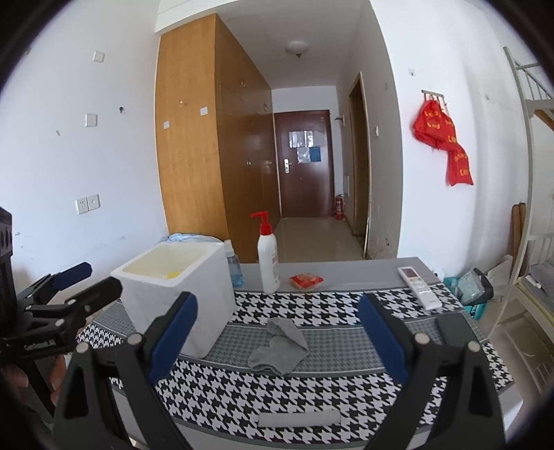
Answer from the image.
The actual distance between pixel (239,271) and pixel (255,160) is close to 2.062 m.
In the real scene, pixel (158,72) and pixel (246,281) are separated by 1.952 m, point to point.
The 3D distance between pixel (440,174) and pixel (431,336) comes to 1.321 m.
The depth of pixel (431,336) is 0.294 m.
